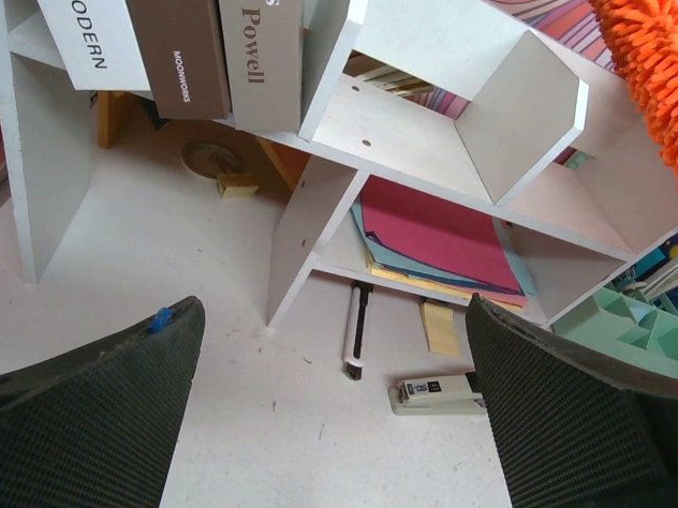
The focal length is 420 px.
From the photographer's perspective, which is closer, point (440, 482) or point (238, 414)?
point (238, 414)

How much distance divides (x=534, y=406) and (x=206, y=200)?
1.802 ft

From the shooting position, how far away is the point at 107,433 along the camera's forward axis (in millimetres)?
88

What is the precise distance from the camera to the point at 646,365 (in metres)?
0.747

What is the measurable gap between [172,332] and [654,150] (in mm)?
521

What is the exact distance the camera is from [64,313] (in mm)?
402

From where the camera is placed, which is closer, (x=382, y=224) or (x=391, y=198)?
(x=382, y=224)

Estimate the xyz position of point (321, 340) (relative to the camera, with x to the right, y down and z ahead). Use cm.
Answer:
(-2.1, 10.4, 50.7)

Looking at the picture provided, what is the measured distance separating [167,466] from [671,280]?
0.896 m

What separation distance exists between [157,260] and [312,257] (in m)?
0.201

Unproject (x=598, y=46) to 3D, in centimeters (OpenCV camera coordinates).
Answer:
(42.8, -34.3, 68.8)

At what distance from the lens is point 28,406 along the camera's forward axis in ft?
0.215

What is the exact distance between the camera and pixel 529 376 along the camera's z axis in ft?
0.326

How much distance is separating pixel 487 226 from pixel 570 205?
137 mm

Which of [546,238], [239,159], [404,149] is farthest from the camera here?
[239,159]

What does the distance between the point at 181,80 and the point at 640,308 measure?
2.638 ft

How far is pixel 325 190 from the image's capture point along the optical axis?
1.340 ft

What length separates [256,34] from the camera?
22.8 centimetres

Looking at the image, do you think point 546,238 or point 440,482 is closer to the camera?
point 440,482

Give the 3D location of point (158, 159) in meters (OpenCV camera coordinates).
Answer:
(-0.258, -0.136, 0.600)

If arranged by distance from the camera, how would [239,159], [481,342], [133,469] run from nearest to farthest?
[133,469] < [481,342] < [239,159]

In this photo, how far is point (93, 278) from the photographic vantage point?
0.439 meters

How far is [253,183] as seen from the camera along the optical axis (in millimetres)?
626
